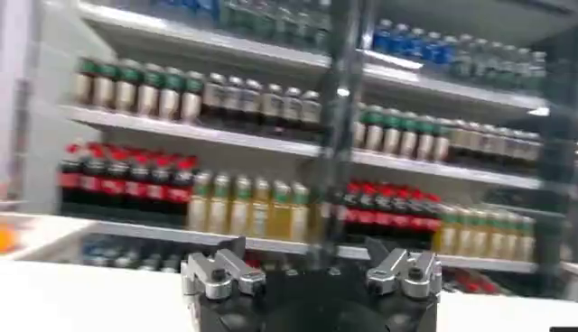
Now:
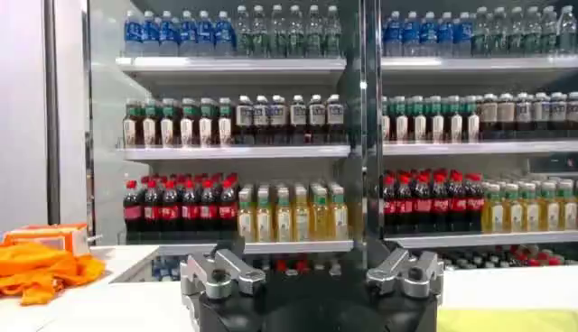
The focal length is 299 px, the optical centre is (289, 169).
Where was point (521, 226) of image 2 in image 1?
[467, 251]
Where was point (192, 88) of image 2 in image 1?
[160, 55]
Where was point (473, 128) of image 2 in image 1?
[440, 150]
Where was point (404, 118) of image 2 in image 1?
[377, 128]
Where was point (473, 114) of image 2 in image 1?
[442, 136]
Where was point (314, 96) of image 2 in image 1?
[291, 89]
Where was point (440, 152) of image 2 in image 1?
[405, 167]
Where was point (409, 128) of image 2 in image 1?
[381, 139]
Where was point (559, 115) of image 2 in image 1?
[517, 152]
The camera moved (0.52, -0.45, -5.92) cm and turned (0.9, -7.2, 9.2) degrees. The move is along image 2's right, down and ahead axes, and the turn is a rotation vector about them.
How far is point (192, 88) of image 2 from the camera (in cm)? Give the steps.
In image 1: (160, 55)
Lens distortion: small
Corrected for the turn = (160, 55) rotated by (-0.9, 7.2, -9.2) degrees = (188, 84)
Shift in x = 188 - 192 = -4 px, too small to triangulate
Depth ≈ 141.0 cm
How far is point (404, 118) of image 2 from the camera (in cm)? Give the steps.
In image 1: (377, 128)
Lens distortion: small
Corrected for the turn = (377, 128) rotated by (-0.9, 7.2, -9.2) degrees = (411, 114)
Shift in x = 411 - 404 = 7 px, too small to triangulate
Depth ≈ 118.2 cm
